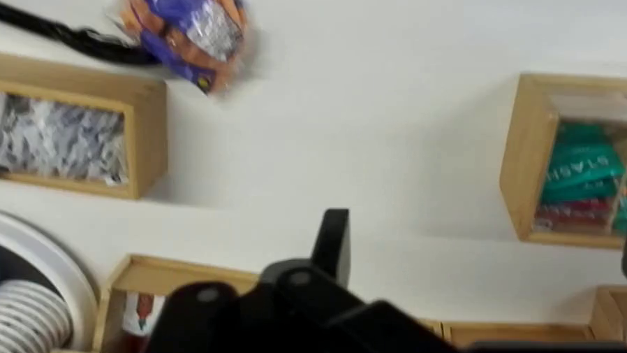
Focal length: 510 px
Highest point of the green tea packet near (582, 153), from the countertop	3.9 inches
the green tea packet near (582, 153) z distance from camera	15.1 inches
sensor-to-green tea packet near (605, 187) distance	15.5 inches
